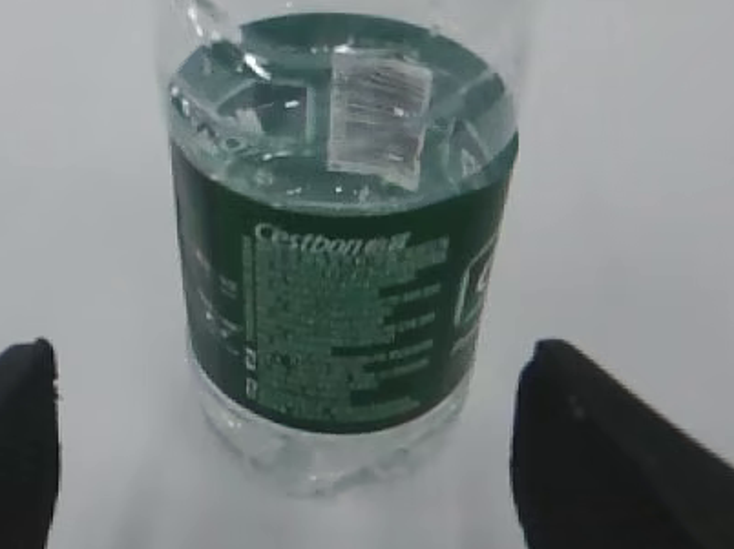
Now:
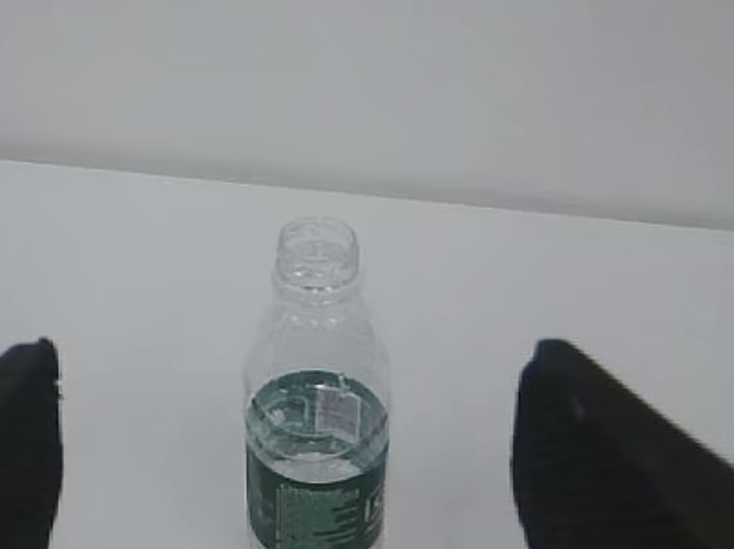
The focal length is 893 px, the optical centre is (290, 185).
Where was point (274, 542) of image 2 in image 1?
[243, 378]
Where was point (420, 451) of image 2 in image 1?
[518, 228]
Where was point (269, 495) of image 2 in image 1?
[226, 260]
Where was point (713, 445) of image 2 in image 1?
out of view
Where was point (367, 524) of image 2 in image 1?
[458, 333]
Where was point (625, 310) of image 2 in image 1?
out of view
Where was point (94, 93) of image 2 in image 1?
out of view
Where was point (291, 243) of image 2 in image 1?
out of view
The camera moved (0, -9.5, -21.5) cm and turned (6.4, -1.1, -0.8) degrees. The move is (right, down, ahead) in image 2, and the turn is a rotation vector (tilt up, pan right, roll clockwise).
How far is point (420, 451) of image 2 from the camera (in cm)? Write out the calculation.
Same point in image 1: (518, 228)
Lens distortion: small
Corrected for the turn = (518, 228) rotated by (-6.4, 1.1, 0.8) degrees = (538, 333)
Shift in x = 538 − 420 = 118 px
Pixels from centre = 538 − 290 = 248 px
Depth = (focal length × move right − pixels from centre × move ahead) / shift = (893 × 0 − 248 × (-21.5)) / 118 = (0 − (-5332)) / 118 = 5332 / 118 = 45.2 cm
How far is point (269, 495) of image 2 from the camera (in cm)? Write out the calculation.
Same point in image 1: (226, 260)
Lens distortion: small
Corrected for the turn = (226, 260) rotated by (-6.4, 1.1, 0.8) degrees = (241, 361)
Shift in y = 361 − 495 = -134 px
Pixels from centre = 361 − 185 = 176 px
Depth = (focal length × move down − pixels from centre × move ahead) / shift = (893 × (-9.5) − 176 × (-21.5)) / (-134) = (-8483.5 − (-3784)) / (-134) = -4699.5 / (-134) = 35.1 cm
